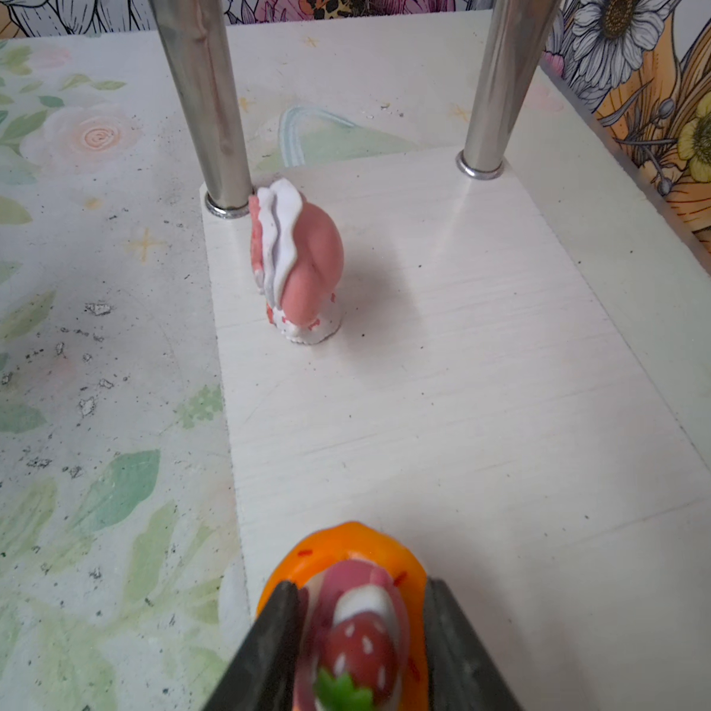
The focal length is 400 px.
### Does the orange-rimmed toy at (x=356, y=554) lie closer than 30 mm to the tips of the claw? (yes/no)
Yes.

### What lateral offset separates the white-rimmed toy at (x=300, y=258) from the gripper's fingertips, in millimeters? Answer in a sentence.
The left-right offset of the white-rimmed toy at (x=300, y=258) with respect to the end effector is 20 mm left.

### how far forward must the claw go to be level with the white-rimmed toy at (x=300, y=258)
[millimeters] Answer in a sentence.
Measured along the approach axis, the fingertips are short of the white-rimmed toy at (x=300, y=258) by 86 mm.

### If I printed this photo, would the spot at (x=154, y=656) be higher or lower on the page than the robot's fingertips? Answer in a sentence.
In the photo, the spot at (x=154, y=656) appears lower than the robot's fingertips.

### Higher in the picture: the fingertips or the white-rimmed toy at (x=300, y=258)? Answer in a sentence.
The white-rimmed toy at (x=300, y=258) is higher in the picture.

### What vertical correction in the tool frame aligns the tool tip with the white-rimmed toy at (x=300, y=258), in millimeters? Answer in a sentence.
The gripper's vertical error to the white-rimmed toy at (x=300, y=258), expressed in its own frame, is 58 mm up.

